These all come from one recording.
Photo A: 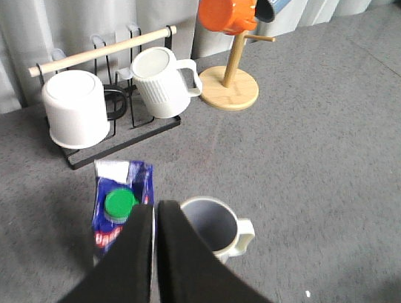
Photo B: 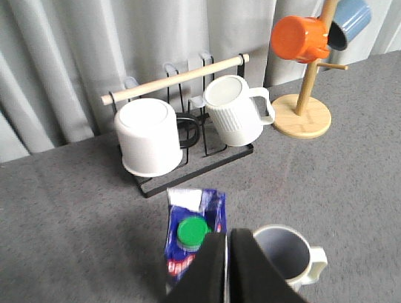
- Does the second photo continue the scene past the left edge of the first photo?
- yes
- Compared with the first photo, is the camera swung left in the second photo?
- yes
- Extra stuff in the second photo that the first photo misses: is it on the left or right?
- left
